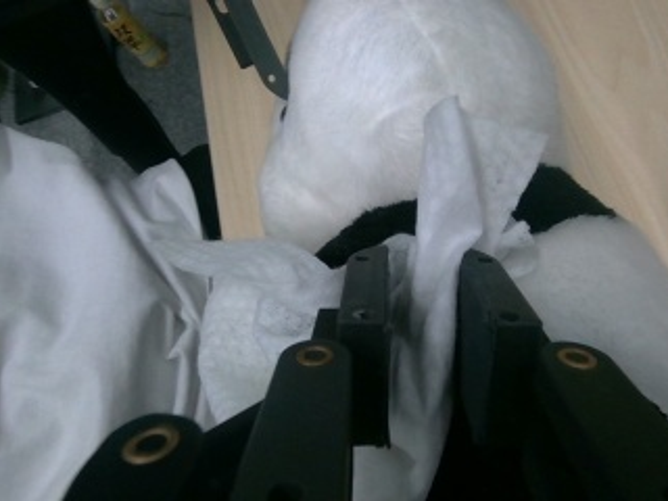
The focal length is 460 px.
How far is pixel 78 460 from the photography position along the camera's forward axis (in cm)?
28.5

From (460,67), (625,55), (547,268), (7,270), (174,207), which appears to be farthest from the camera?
(174,207)

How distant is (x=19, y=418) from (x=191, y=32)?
1.164 metres

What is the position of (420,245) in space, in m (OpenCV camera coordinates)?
(0.019, -0.001, 0.099)

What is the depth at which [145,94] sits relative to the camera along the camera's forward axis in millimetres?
1203

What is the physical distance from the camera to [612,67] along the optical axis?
0.782 ft

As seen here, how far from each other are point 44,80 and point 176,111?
0.785 m

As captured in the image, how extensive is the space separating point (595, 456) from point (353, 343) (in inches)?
1.48

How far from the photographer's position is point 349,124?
147mm

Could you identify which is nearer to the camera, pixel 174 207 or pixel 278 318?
pixel 278 318

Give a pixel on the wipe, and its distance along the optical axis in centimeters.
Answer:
(464,157), 10.3 centimeters

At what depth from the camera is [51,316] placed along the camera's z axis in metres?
0.316

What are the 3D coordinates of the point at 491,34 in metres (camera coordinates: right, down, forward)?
(0.049, -0.067, 0.137)

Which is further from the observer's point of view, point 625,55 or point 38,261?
point 38,261

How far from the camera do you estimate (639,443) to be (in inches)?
1.93

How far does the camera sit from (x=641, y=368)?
0.282ft

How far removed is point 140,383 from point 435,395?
0.886 ft

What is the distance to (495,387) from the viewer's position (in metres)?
0.072
